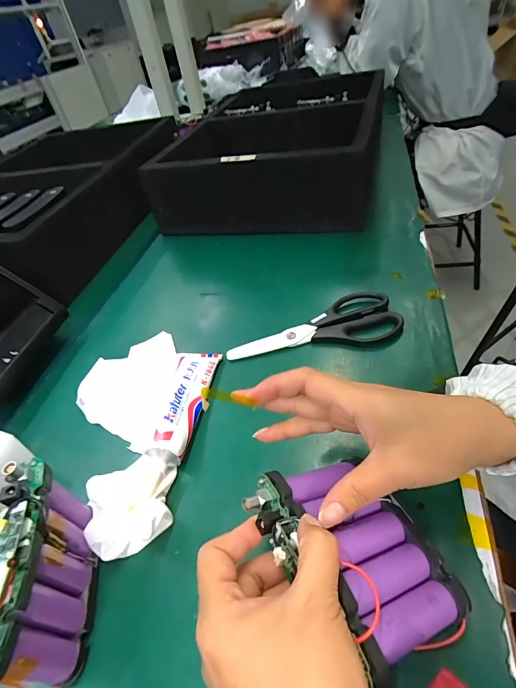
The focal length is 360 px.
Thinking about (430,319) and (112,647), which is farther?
(430,319)

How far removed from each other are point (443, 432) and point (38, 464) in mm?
260

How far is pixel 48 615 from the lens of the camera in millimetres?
217

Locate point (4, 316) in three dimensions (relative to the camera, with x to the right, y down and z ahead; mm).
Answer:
(-384, -41, 543)

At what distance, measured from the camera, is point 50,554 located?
0.23 metres

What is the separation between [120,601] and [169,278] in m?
0.40

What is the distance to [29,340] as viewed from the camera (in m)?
0.42

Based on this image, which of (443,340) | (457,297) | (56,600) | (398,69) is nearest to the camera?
(56,600)

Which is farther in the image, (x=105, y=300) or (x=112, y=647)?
(x=105, y=300)

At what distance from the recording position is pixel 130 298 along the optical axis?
20.90 inches

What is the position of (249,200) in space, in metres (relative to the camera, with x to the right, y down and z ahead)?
(-0.014, -0.229, 0.572)

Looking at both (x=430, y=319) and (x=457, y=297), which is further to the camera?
(x=457, y=297)

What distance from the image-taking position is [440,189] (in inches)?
46.56

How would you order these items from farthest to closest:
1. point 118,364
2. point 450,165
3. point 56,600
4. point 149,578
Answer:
point 450,165, point 118,364, point 149,578, point 56,600

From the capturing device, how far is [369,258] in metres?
0.52

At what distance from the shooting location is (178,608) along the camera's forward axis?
0.25 metres

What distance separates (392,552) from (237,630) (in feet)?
0.36

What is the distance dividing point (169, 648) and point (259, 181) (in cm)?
54.7

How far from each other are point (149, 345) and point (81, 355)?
0.11 metres

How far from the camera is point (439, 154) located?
3.805 ft

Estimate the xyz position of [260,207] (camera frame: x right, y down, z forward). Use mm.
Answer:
(4, -220, 579)

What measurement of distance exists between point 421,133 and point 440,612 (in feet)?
4.48

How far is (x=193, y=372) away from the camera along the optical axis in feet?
1.23
